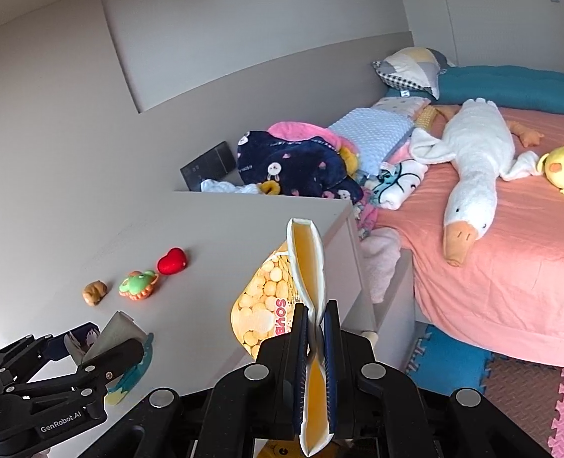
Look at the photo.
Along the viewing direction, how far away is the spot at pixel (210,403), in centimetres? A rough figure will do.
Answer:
6 cm
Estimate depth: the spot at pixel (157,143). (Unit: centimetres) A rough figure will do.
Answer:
70 cm
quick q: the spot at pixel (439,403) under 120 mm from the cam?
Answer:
Yes
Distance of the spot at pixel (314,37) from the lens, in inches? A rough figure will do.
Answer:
45 in
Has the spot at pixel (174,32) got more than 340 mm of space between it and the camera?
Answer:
Yes
